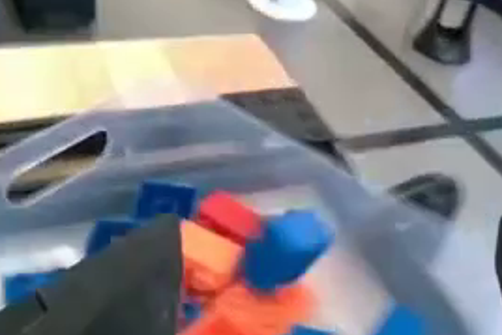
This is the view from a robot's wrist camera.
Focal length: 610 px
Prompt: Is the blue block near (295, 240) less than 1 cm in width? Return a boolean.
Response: False

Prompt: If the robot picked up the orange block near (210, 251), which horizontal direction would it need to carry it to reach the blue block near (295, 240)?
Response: Right.

